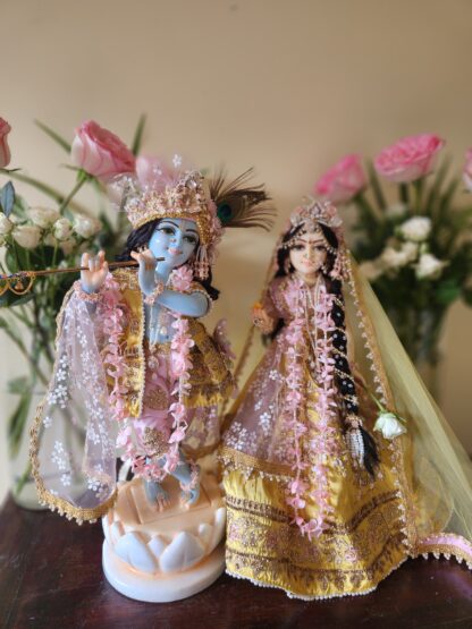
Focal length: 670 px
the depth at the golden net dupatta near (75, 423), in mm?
577 millimetres

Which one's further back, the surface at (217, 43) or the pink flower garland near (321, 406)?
the surface at (217, 43)

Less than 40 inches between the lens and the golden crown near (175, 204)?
yes

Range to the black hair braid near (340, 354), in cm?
61.0 centimetres

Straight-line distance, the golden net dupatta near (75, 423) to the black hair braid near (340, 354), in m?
0.244 metres

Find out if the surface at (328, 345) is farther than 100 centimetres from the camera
no

